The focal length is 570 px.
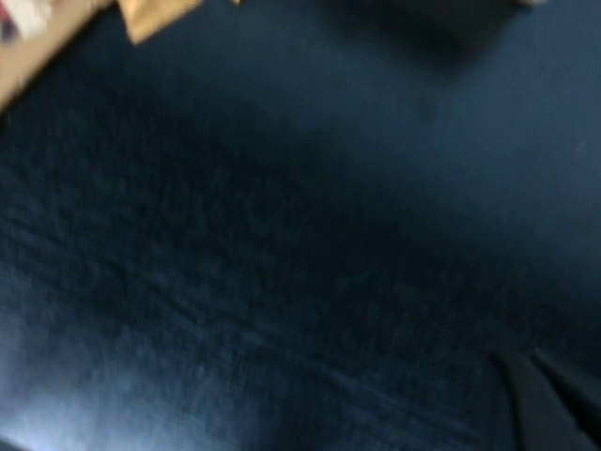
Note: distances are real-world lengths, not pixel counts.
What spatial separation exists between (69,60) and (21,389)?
217mm

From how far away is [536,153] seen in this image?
1.366 ft

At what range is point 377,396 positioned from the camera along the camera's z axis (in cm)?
38.8

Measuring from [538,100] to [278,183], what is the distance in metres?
0.201

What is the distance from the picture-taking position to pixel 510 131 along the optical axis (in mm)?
415

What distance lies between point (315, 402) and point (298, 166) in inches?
6.35

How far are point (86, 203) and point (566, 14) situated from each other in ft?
1.221

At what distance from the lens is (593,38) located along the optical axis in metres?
0.428

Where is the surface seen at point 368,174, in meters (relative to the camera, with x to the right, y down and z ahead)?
(0.049, -0.045, 0.401)

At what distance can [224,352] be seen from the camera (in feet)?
1.252

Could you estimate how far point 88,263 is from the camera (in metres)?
0.376

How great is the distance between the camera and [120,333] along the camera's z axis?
1.233ft

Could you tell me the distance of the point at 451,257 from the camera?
40.3 cm

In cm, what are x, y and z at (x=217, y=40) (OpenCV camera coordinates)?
(-5.6, -13.6, 39.6)

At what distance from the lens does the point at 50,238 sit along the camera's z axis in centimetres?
37.5

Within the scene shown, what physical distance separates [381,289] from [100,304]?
188 mm

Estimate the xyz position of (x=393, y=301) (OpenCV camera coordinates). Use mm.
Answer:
(66, 44, 395)

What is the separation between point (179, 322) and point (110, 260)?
0.061m
